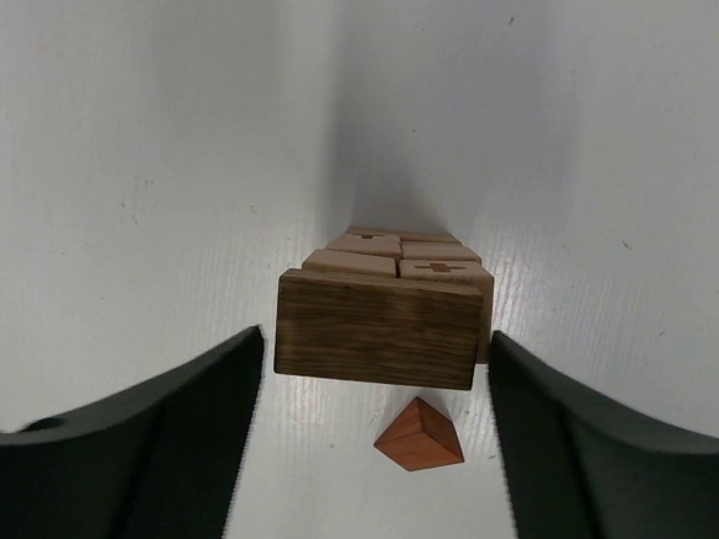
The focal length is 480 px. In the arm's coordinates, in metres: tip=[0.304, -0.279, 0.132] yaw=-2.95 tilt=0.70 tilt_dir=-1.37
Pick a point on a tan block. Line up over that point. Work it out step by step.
Tan block: pixel (326, 261)
Where the gripper would land: (373, 337)
Offset right in the picture ≈ -0.016 m
Offset up in the picture ≈ 0.022 m
Picture right, in the arm's axes = (cos(yaw), sin(yaw)) = (cos(-2.95), sin(-2.95)) = (-0.982, -0.190)
Picture up, in the arm's axes = (-sin(yaw), cos(yaw)) = (0.190, -0.982)
Move = offset right × picture right + offset up × picture up = -0.016 × (-0.982, -0.190) + 0.022 × (0.190, -0.982) = (0.020, -0.019) m
New position = tip + move = (0.304, -0.279) + (0.020, -0.019) = (0.324, -0.298) m
Distance to move = √(0.020² + (-0.019)²) = 0.028 m
Lined up before moving (within 0.02 m)? 0.028 ≥ 0.02, so no
